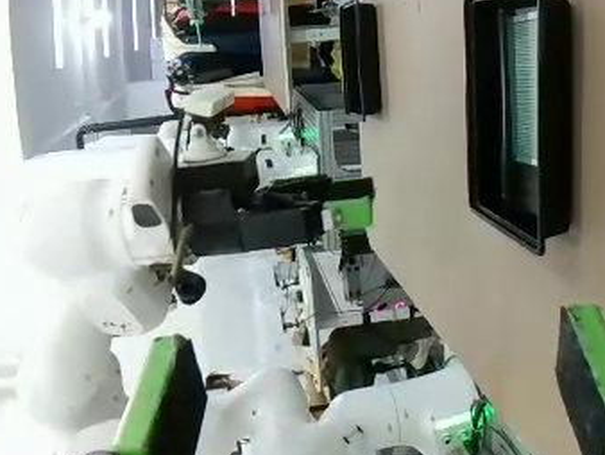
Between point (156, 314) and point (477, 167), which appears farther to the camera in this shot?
point (156, 314)

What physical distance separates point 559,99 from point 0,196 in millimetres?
4358

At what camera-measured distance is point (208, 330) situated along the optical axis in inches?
113.53

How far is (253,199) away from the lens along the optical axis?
0.557m

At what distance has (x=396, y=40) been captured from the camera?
830 mm

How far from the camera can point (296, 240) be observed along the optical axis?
52.6cm

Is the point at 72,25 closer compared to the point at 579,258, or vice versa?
the point at 579,258

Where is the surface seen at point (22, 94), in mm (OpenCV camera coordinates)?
(-1950, -859, 4126)

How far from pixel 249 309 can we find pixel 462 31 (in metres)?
2.390

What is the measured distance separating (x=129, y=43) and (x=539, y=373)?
7392 millimetres

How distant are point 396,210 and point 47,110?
433.1cm

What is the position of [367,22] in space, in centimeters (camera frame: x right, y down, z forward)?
(9.3, -30.3, 92.6)

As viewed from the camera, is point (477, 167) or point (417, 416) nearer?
point (477, 167)

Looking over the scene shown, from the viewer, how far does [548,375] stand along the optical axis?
49.7cm

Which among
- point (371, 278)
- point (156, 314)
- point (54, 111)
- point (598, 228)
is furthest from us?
point (54, 111)

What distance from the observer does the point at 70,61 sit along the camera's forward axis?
5.211 metres

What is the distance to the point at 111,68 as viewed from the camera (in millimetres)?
6498

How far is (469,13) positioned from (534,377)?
0.316 m

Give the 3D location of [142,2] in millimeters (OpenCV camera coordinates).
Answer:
(-1946, -2569, 7169)

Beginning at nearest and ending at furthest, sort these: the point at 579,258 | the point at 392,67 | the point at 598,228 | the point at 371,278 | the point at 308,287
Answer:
the point at 598,228 < the point at 579,258 < the point at 392,67 < the point at 308,287 < the point at 371,278

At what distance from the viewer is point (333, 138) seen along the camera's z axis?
8.393ft

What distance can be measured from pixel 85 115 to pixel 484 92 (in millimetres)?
5552

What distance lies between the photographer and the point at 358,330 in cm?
311.8
